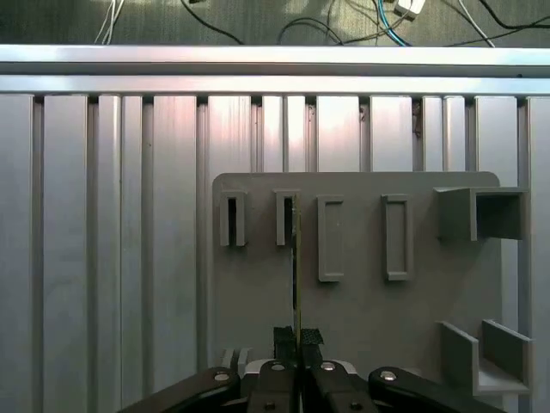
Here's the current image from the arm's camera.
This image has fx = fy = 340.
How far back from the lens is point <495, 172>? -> 251 mm
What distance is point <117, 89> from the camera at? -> 247 mm
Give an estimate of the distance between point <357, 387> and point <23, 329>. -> 249 mm
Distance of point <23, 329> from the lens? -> 243 mm
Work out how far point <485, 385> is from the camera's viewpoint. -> 204 mm
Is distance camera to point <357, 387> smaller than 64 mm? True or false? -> false
